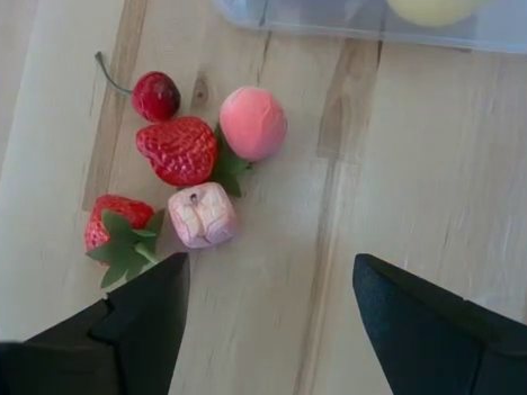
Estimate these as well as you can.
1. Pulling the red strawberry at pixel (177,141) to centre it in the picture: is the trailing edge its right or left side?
left
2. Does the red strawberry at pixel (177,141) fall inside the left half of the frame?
yes
